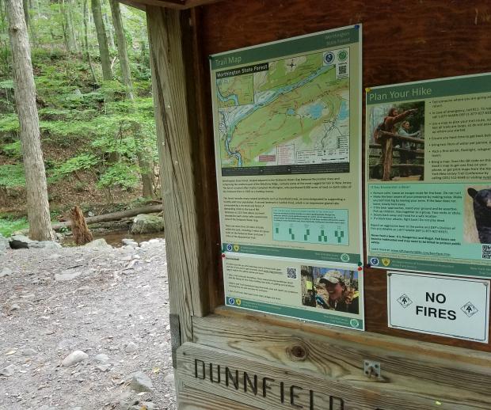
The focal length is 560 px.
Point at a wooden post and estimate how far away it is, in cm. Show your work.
Position in the image: (175, 170)
Opposite edges: (163, 9), (189, 339)
Span in the image = √((189 - 163)² + (339 - 9)²) = 331 px
Actual span ≈ 119.1 cm
Depth = focal length × actual span / span in the image = 560 × 119.1 / 331 = 201.5 cm
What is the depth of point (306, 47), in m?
1.746
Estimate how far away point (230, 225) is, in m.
1.969
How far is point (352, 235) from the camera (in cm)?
173.2
